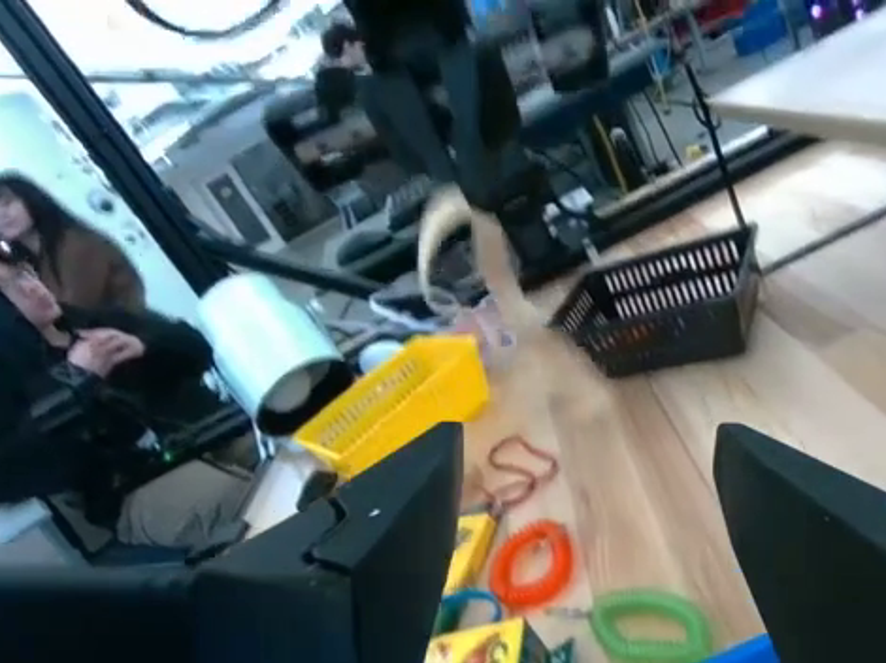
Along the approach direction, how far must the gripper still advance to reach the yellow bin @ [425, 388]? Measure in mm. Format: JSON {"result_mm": 358}
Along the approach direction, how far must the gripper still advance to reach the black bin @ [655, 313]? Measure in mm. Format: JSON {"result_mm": 321}
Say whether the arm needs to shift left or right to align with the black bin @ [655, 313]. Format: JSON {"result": "right"}
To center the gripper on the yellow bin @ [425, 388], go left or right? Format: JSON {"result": "left"}
